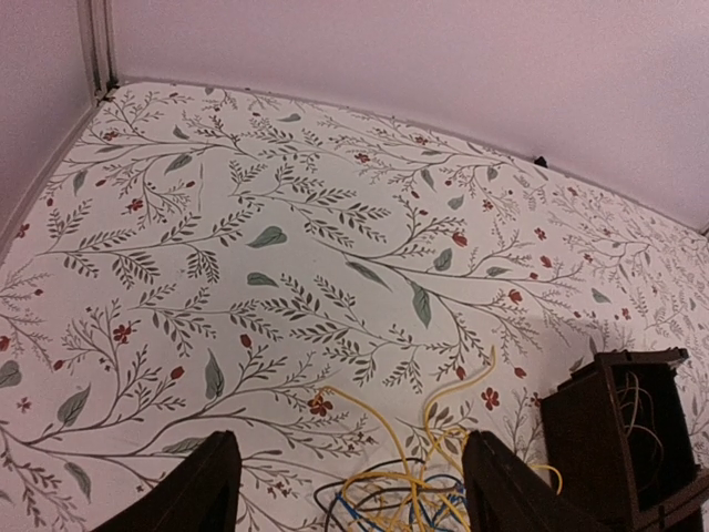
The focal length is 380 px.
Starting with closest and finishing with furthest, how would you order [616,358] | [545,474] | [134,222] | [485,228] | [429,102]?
1. [616,358]
2. [545,474]
3. [134,222]
4. [485,228]
5. [429,102]

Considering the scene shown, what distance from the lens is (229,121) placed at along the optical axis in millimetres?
361

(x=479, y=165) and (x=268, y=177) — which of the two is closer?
(x=268, y=177)

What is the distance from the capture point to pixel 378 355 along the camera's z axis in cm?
25.6

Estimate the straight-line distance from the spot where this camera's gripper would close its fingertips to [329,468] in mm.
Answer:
132

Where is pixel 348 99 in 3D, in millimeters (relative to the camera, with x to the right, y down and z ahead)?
(-3, -204, 448)

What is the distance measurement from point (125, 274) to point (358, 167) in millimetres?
234

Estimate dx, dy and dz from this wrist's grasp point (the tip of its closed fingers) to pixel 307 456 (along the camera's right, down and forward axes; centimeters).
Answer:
(-2.6, 6.5, 11.2)

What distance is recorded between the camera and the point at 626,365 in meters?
0.21

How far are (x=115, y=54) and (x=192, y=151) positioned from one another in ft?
0.74

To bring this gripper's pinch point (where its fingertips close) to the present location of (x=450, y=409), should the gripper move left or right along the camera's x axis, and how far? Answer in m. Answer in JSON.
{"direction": "right", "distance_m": 0.069}

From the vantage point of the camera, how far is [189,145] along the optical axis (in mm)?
326

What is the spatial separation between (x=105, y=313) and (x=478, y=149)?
1.437ft

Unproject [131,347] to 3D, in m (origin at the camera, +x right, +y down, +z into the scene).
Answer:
(-0.142, 0.056, 0.212)

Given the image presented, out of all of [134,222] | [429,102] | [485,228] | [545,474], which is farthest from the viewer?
[429,102]

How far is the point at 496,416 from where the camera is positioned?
0.25 metres

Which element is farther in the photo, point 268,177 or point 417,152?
point 417,152

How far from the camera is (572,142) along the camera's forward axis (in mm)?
481

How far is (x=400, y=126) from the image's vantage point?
0.43 m

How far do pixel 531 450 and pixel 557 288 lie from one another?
6.73 inches

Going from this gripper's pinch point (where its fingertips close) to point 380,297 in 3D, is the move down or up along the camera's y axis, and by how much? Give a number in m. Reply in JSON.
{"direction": "up", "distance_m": 0.024}

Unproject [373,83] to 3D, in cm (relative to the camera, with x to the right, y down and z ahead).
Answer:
(2.8, -21.8, 43.0)

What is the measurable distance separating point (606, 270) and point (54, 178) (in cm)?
59.6

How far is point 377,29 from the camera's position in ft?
1.22

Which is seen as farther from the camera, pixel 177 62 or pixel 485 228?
pixel 177 62

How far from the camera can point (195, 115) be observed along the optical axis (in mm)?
354

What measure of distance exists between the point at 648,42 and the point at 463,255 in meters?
0.40
